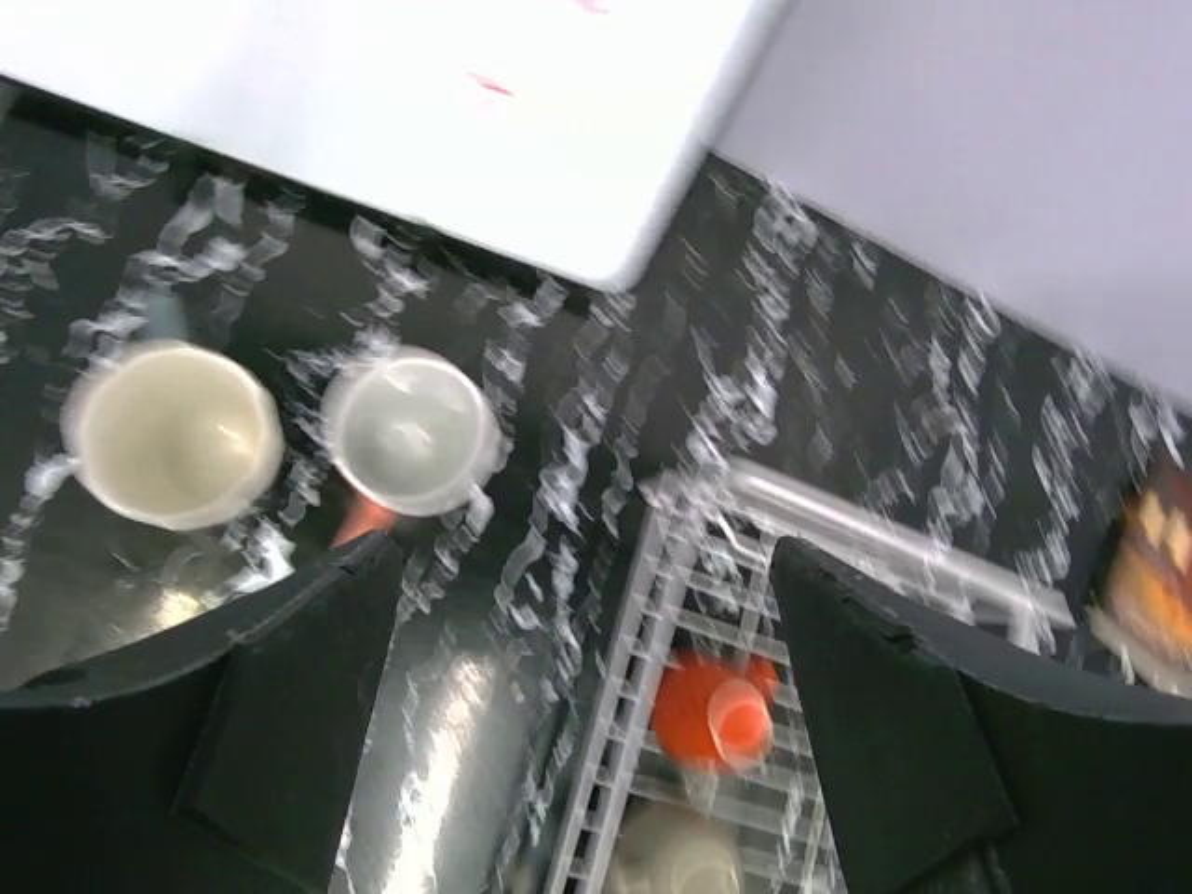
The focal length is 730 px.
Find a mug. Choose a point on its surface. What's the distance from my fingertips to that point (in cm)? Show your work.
Where the fingertips would meet: pixel (589, 548), depth ~ 14.9 cm
Mug: pixel (172, 433), depth ~ 39.8 cm
Forward = object depth - fingertip depth = 39.8 - 14.9 = 24.9 cm
Right of the fingertips ~ -23.3 cm
Down from the fingertips ~ -3.1 cm
Total distance = sqrt(forward**2 + right**2 + down**2) = sqrt(24.9**2 + (-23.3)**2 + (-3.1)**2) = 34.2 cm
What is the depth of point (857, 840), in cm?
10.5
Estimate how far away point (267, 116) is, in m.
0.42
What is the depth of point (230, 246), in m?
0.45
